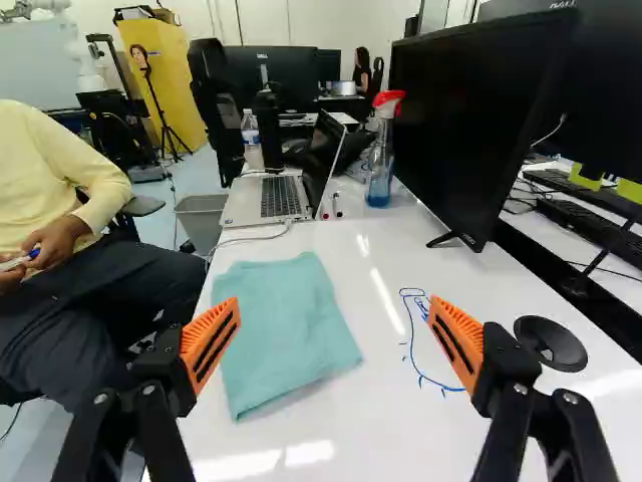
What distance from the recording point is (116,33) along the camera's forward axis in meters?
2.998

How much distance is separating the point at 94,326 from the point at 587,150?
1158 mm

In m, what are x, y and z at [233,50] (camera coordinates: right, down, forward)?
(-0.492, -1.025, 1.208)

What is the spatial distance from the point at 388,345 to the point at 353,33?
15.808 ft

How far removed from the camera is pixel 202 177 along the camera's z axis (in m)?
3.002

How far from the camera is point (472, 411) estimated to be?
262mm

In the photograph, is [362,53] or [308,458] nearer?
[308,458]

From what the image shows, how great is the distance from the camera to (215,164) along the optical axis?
3432mm

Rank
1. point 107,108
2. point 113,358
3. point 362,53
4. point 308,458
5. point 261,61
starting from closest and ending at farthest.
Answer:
point 308,458 < point 113,358 < point 261,61 < point 107,108 < point 362,53

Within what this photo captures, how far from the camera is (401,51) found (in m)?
0.558

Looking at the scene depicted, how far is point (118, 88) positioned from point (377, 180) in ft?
12.959

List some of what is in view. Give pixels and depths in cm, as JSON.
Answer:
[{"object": "round black disc", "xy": [551, 342], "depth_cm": 32.3}, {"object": "monitor", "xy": [477, 122], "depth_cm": 38.1}, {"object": "laptop", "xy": [276, 190], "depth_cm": 72.6}, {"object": "spray bottle", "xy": [380, 160], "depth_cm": 60.5}, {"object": "white table", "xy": [346, 442], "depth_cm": 23.7}, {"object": "green towel", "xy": [286, 332], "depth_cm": 32.6}]

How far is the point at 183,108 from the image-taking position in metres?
3.471

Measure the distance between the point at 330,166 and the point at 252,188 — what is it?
308 millimetres

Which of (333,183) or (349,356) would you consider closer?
(349,356)

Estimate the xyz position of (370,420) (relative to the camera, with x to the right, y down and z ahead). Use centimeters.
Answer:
(4.4, 18.1, 25.4)

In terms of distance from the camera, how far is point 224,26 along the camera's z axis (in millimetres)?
3527

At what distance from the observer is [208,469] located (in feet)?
0.719
